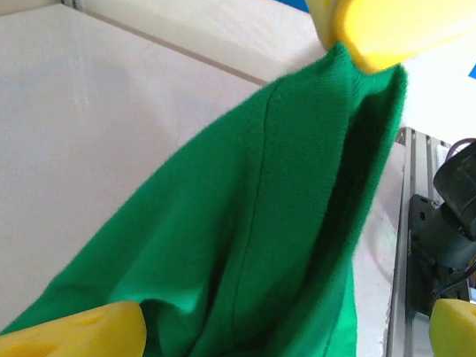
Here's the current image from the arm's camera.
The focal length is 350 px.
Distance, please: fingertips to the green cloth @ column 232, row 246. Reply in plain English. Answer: Distance from the claw tips to the green cloth @ column 232, row 246 is estimated at 0.025 meters.
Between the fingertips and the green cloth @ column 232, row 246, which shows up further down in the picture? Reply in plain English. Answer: The fingertips are further down in the picture.
